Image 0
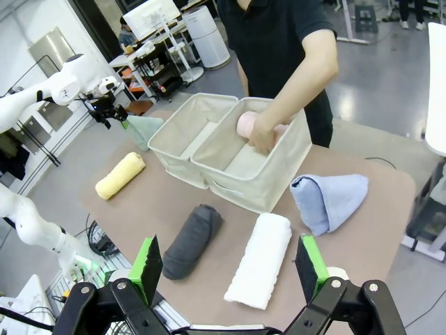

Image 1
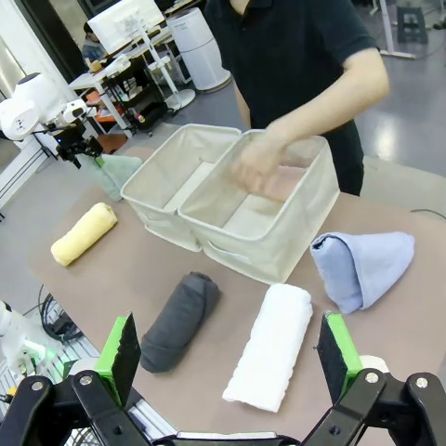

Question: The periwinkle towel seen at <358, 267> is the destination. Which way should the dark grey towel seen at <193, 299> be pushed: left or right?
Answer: right

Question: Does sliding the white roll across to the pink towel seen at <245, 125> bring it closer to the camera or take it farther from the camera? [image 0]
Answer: farther

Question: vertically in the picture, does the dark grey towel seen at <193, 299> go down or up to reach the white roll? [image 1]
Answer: down

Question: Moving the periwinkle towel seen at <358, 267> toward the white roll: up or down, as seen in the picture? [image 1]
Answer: down

